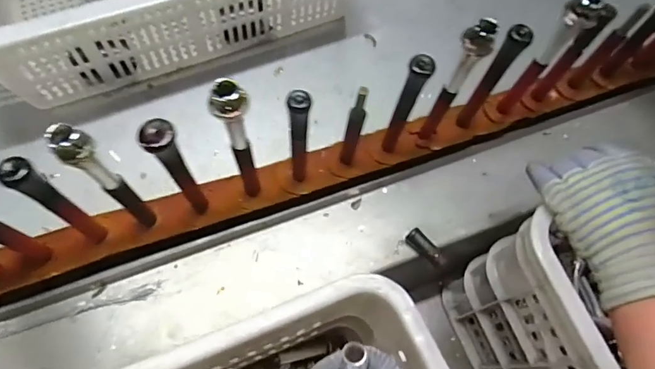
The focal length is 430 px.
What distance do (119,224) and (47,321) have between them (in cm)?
10.9

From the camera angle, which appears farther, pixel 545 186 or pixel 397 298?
pixel 545 186

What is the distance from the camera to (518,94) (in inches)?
20.07

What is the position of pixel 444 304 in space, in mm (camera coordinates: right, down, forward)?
(168, 172, 622)

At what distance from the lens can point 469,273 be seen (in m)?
0.55

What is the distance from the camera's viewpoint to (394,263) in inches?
18.30

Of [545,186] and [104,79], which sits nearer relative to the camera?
[545,186]

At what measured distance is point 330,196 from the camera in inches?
19.06

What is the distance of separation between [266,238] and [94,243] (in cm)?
16.9

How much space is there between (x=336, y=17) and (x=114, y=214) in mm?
397

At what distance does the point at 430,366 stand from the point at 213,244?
25.0 cm

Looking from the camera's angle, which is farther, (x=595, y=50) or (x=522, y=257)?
(x=595, y=50)

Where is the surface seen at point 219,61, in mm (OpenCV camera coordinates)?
(-143, -163, 575)

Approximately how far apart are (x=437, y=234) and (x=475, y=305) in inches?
4.89

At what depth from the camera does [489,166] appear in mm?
535

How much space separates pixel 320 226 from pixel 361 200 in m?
0.06

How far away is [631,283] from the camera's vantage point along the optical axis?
1.118 feet

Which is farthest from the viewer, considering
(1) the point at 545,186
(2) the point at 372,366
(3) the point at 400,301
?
(1) the point at 545,186

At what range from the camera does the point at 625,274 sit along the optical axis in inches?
13.67

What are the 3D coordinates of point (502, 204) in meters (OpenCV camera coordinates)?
(0.198, 0.023, 0.493)

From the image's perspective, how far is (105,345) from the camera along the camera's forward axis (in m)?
0.41

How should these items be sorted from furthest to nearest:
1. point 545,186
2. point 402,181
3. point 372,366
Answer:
point 402,181 → point 545,186 → point 372,366

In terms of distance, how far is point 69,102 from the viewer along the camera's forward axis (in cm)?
53.2
